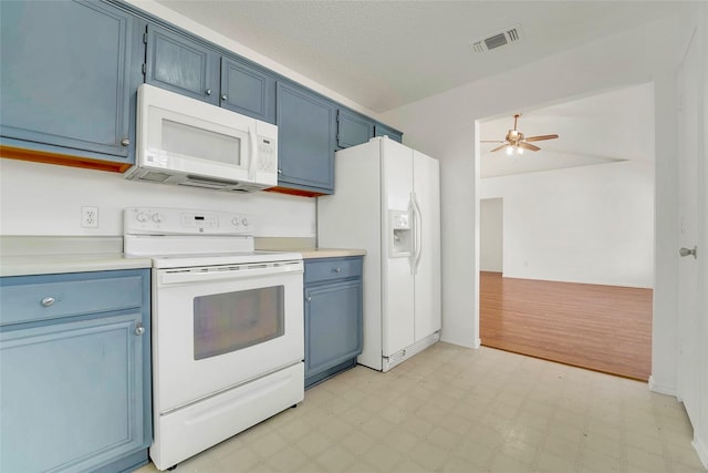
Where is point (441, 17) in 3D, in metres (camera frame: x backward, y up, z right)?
(-2.08, 1.49, 0.60)

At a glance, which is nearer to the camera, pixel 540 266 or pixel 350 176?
pixel 350 176

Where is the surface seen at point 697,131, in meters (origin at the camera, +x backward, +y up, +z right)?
(-1.59, 0.55, 1.79)

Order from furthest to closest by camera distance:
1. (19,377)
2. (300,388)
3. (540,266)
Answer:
(540,266)
(300,388)
(19,377)

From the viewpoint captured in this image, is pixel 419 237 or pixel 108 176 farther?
pixel 419 237

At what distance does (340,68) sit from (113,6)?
64.3 inches

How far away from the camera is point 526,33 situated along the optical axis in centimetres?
223

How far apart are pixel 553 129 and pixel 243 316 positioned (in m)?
5.52

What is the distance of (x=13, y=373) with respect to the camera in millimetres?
1075

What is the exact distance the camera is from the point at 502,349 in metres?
2.86

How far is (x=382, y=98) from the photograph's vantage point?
3.25m

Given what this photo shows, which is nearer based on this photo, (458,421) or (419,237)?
(458,421)

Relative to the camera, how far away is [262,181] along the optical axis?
1999 millimetres

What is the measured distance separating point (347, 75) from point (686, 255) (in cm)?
273

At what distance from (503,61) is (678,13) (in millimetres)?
1041

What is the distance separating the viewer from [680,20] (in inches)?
78.7

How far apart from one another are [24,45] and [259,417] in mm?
2031

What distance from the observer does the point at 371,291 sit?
2463 mm

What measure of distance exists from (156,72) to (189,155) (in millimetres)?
465

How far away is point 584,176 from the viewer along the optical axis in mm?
6465

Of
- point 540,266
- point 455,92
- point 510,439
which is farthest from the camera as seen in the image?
point 540,266

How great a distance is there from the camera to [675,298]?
201 cm

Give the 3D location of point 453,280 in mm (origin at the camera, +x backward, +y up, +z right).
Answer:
(-3020, -438, 980)
